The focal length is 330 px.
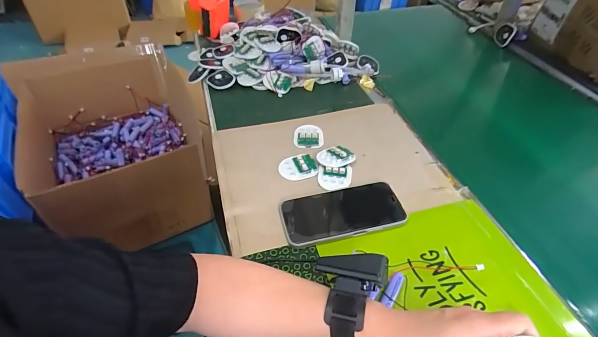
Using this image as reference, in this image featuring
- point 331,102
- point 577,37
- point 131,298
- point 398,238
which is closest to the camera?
point 131,298

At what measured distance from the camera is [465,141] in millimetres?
1069

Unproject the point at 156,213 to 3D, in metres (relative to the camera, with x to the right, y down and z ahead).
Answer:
(-0.287, 0.090, 0.668)

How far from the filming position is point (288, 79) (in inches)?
26.70

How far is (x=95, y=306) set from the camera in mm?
256

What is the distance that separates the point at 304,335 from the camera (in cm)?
30.4

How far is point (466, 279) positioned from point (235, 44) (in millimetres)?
657

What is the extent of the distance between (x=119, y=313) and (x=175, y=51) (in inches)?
94.87

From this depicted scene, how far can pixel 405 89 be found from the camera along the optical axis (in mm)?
1160

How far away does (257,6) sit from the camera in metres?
0.905

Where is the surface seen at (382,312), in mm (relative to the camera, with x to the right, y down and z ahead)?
(75, 128, 296)

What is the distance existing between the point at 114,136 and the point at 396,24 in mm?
867

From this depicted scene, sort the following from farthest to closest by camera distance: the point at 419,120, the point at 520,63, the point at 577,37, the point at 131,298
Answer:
the point at 419,120 > the point at 520,63 > the point at 577,37 > the point at 131,298

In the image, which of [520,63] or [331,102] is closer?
[331,102]

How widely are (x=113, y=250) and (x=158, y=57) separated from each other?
2.574ft

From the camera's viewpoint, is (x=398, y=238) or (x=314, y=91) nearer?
(x=398, y=238)

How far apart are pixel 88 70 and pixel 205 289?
2.301 ft

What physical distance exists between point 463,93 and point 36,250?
44.03 inches

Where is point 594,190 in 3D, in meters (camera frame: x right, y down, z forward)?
(0.693, 0.051, 0.777)

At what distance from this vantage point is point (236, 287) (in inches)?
12.83

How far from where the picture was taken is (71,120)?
81.5 centimetres

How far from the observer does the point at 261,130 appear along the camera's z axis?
1.909 ft

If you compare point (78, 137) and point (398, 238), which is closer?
point (398, 238)
